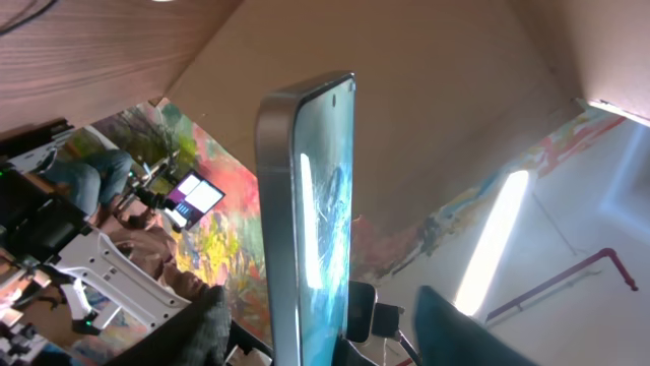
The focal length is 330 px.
**Question:** For this image, determine the depth of point [332, 65]. Give it in metres. Number only.
**Answer:** 0.82

**Question:** Between point [484, 104] and point [297, 116], how far is it, in metres? Number only.
**Answer:** 0.90

**Question:** What is the depth value of point [588, 127], in metres? Number only.
**Answer:** 2.42

**Question:** does point [297, 116] exceed 0.2 meters in distance from the camera
Answer yes or no.
**Answer:** No

**Question:** Which one is more distant from the lens: point [484, 104] or point [515, 309]?
**Answer:** point [515, 309]

**Question:** how far point [332, 65] from point [515, 309]
Give it in metres. Number only.
**Answer:** 2.49

**Question:** Tell me the distance from the camera to point [606, 243]. Give it in metres. Number only.
**Answer:** 2.24

